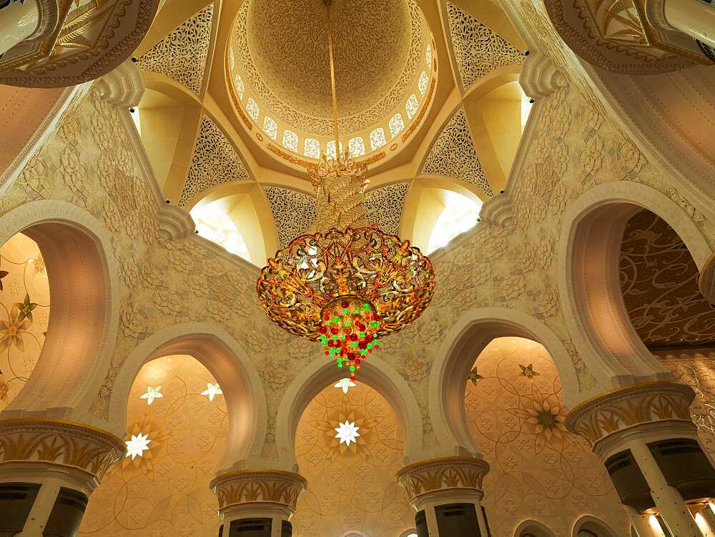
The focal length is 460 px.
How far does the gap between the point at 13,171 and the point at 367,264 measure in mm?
3204

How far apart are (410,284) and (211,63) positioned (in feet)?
17.6

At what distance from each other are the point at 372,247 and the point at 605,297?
11.6 feet

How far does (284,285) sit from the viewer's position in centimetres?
465

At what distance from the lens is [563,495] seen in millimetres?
8578

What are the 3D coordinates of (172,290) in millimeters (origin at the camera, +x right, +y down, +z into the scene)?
(-2852, 342, 7059)

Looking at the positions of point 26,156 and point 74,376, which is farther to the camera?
point 74,376

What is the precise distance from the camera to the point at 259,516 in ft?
20.6

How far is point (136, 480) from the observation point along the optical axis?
8844mm

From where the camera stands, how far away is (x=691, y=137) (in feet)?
13.8

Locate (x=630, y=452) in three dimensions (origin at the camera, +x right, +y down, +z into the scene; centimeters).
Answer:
(303, 204, 509)

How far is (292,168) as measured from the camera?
913cm

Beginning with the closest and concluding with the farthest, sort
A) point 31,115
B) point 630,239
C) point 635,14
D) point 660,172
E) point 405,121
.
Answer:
point 635,14 → point 31,115 → point 660,172 → point 630,239 → point 405,121

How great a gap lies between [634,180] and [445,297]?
346 cm

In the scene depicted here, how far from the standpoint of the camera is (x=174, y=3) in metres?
6.50

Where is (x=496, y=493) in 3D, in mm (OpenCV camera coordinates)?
(2631, 4262, 8656)

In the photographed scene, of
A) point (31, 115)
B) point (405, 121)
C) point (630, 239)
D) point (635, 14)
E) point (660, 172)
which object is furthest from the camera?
point (405, 121)

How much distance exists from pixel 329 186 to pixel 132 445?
709 centimetres

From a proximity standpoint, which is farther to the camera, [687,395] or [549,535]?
[549,535]

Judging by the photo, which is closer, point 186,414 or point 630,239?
point 630,239

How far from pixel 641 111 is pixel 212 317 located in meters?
6.31

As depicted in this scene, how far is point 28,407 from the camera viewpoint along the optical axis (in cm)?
518

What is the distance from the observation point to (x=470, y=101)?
7.76 meters
